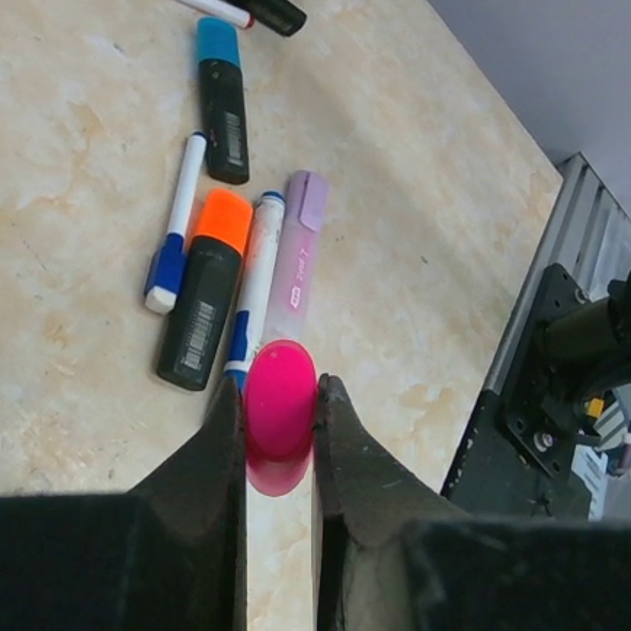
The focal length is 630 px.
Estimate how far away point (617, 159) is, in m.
0.674
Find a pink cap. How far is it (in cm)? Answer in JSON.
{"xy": [282, 381], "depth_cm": 12.8}
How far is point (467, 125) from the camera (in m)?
0.557
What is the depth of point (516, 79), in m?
0.671
